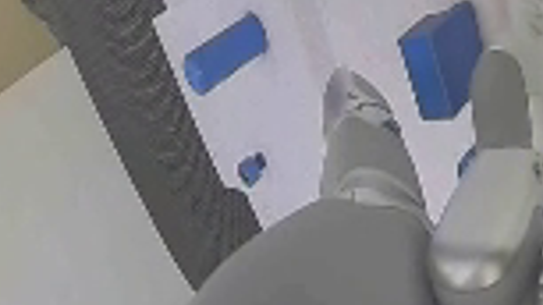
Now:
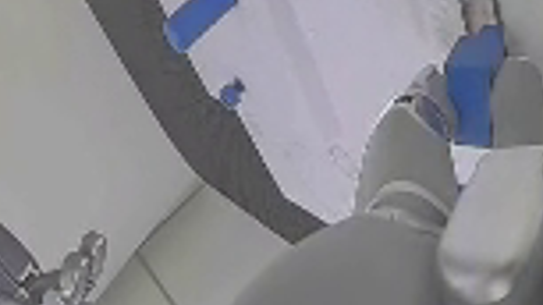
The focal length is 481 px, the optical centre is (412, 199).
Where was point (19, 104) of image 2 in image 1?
[20, 225]
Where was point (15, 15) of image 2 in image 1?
[23, 134]
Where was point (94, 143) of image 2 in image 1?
[93, 276]
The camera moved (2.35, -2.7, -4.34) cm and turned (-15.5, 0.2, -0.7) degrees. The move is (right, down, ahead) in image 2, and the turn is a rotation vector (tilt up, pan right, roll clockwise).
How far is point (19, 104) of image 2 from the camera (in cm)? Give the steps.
In image 1: (20, 225)
Lens distortion: too large to triangulate
Depth by eye ≈ 103.2 cm
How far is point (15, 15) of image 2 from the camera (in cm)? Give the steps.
In image 1: (23, 134)
Lens distortion: too large to triangulate
Depth by eye ≈ 99.1 cm
